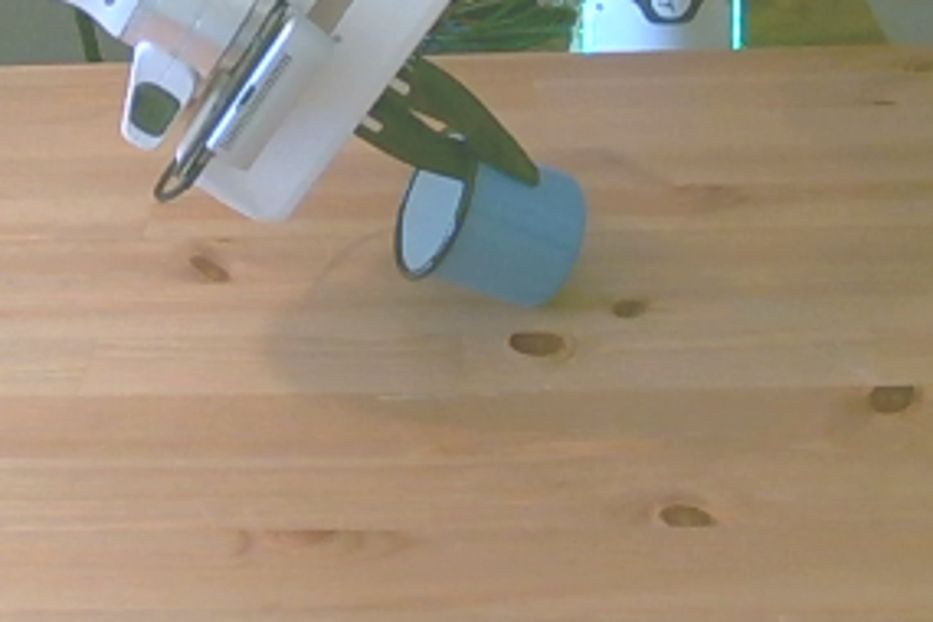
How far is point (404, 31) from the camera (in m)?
0.62
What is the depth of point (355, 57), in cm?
63.4
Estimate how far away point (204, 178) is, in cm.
67.1
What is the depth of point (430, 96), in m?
0.65
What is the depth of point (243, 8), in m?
0.60
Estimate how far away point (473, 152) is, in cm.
67.0
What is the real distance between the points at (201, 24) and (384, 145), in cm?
12.2
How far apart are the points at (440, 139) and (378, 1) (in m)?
0.09
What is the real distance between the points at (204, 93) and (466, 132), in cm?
13.5
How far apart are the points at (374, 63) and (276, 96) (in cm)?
5.6
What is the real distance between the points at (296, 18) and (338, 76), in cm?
3.8
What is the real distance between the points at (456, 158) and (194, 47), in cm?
15.1
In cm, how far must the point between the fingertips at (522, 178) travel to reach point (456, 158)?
4.1
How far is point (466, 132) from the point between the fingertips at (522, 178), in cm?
4.8
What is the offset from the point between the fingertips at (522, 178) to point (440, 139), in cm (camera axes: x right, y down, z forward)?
-4.4, -2.1, -1.8
